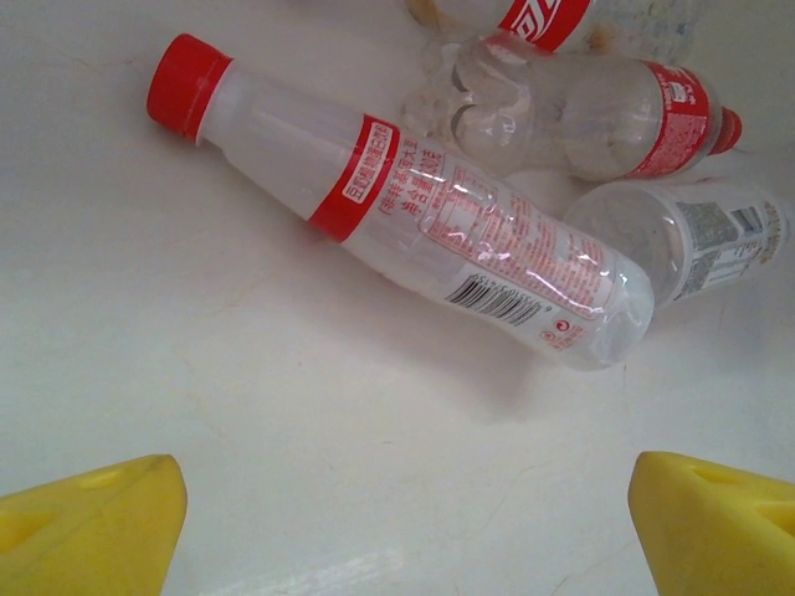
[request] Seen from the camera, which direction should I sweep my arm to get from the white plastic bottle at (x=424, y=216) over to the red cap at (x=191, y=67): left or right?
1) left
2) right
[reply] 1
[request] If the image is read out row by row starting from the top, is the red cap at (x=191, y=67) reached before the white plastic bottle at (x=424, y=216)?
1) no
2) yes
[reply] 2
[request] Hand placement for shoving the red cap at (x=191, y=67) toward the gripper: left or right side of it, from the camera's view?
1) right
2) left
[reply] 2
